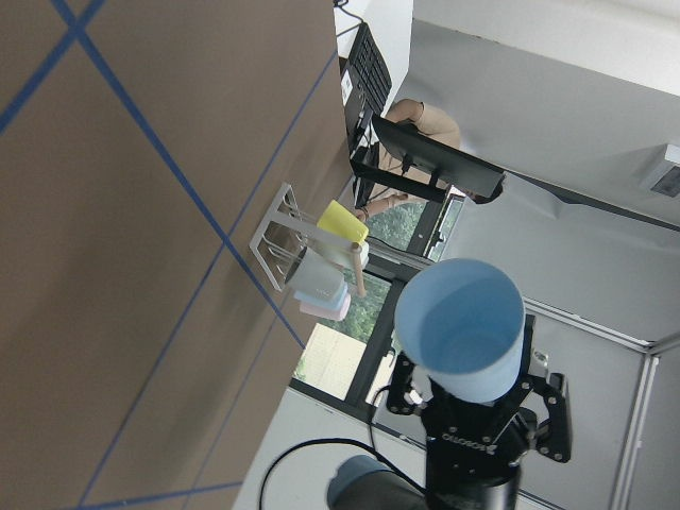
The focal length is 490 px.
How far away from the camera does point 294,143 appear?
0.848 meters

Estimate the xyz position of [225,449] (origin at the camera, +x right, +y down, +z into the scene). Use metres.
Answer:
(-0.254, 0.426, 1.096)

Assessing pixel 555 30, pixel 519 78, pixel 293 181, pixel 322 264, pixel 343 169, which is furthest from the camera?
pixel 519 78

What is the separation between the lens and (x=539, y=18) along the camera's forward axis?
228.4cm

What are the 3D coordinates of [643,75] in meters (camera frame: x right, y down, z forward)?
(1.330, -0.800, 2.160)

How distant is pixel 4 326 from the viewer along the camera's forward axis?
16.33 inches

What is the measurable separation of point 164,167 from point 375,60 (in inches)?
38.93

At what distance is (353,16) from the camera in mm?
1153

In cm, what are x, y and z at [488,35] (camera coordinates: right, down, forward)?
(68.8, -103.6, 229.9)

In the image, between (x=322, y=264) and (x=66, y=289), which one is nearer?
(x=66, y=289)

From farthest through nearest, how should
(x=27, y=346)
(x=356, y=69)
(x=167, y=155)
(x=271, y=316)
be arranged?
1. (x=356, y=69)
2. (x=271, y=316)
3. (x=167, y=155)
4. (x=27, y=346)

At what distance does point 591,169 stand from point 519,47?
0.925 m

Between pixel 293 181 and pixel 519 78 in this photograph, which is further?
pixel 519 78

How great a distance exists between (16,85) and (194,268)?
1.189 ft

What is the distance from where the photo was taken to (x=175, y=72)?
49.9cm

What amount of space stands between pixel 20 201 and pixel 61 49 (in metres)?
0.120

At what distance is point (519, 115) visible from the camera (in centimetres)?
265.3

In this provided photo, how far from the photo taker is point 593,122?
8.115 feet

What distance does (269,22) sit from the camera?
2.056 feet

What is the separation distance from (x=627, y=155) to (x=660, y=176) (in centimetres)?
19.0

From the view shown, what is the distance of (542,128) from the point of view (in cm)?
266.8

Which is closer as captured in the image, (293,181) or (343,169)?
(293,181)

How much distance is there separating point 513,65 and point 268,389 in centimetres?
196.7
